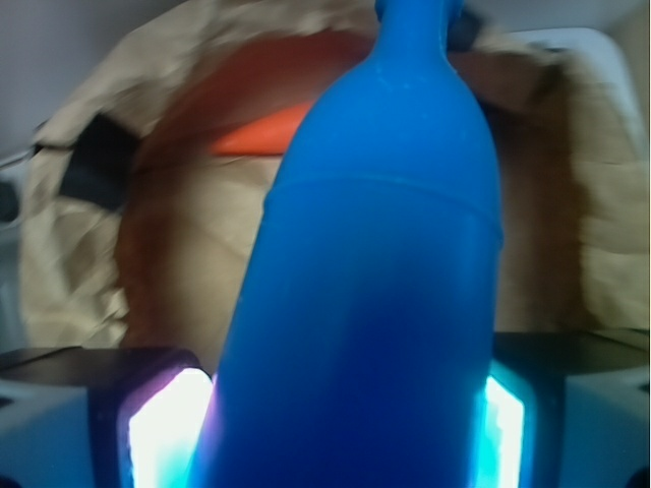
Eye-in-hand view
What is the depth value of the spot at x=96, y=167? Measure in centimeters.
The distance between the lens and the spot at x=96, y=167 is 12.7 centimeters.

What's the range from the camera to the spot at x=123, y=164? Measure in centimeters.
The spot at x=123, y=164 sits 13.3 centimeters from the camera.

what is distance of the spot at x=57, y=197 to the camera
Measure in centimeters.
The spot at x=57, y=197 sits 12.2 centimeters from the camera.

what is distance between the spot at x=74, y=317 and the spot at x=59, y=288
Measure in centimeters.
In the real scene, the spot at x=74, y=317 and the spot at x=59, y=288 are separated by 1.3 centimeters, point to point.

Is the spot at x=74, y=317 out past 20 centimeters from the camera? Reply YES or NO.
NO.

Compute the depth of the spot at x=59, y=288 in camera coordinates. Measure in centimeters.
From the lens, the spot at x=59, y=288 is about 12.6 centimeters away.

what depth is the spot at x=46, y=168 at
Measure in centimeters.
Along the camera's viewing axis, the spot at x=46, y=168 is 12.0 centimeters out.

